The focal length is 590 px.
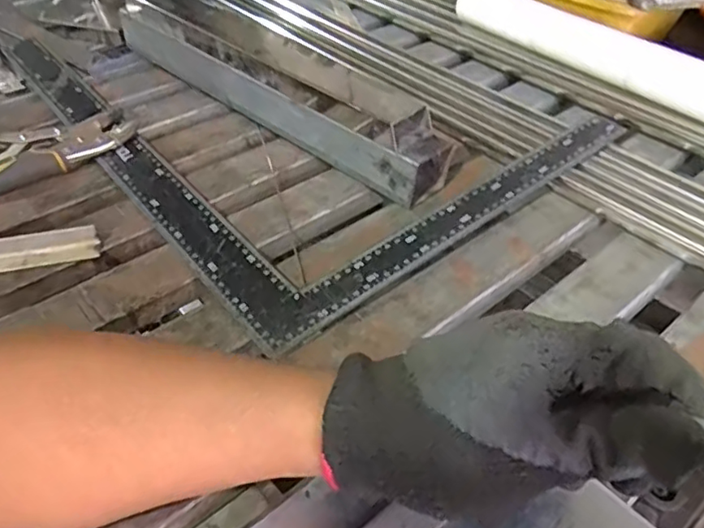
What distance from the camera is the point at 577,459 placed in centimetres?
23.4

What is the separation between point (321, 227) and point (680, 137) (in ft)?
1.265

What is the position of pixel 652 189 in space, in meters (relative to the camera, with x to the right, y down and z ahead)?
(0.263, -0.065, 0.529)

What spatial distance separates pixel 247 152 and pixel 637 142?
0.391 m

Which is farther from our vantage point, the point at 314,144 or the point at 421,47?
the point at 421,47

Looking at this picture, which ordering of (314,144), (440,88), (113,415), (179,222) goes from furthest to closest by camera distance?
(440,88)
(314,144)
(179,222)
(113,415)

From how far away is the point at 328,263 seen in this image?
1.496 ft

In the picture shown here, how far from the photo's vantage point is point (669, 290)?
449 millimetres

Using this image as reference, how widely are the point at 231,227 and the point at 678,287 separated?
0.349m

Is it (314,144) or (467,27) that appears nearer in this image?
(314,144)

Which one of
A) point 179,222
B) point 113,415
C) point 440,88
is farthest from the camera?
point 440,88

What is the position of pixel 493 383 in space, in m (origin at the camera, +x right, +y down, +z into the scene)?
(0.056, 0.048, 0.240)

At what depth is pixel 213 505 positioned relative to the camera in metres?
0.334

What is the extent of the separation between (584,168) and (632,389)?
335 millimetres

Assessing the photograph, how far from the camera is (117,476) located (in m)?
0.270

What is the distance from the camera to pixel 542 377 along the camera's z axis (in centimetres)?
24.0

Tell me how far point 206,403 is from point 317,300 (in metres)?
0.162

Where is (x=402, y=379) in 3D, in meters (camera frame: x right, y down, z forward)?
(0.022, 0.050, 0.258)

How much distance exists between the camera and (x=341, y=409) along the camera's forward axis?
25.8cm

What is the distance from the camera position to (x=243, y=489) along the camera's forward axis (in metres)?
0.350

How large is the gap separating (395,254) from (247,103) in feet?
0.834

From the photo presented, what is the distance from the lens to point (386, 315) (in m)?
0.428
